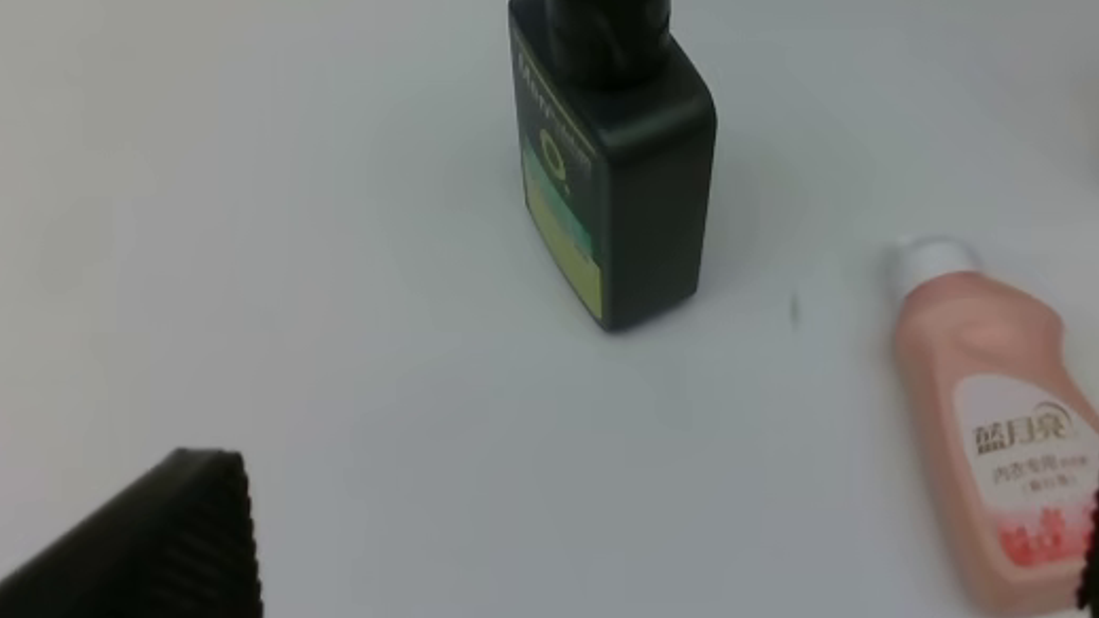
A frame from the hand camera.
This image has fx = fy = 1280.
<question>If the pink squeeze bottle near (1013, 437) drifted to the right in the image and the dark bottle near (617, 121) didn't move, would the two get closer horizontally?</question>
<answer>no</answer>
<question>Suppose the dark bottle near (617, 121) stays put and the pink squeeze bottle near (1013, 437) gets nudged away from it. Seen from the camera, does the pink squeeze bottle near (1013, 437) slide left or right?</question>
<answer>right</answer>
